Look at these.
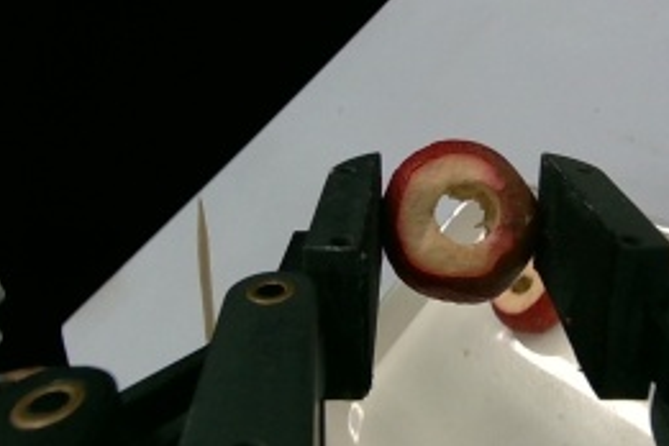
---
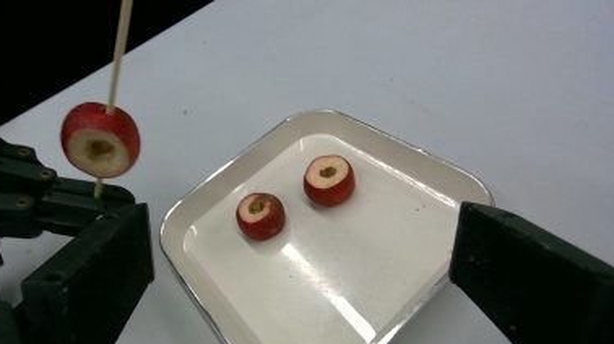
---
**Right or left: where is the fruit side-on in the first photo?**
right

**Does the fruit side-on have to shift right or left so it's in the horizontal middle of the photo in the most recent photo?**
right

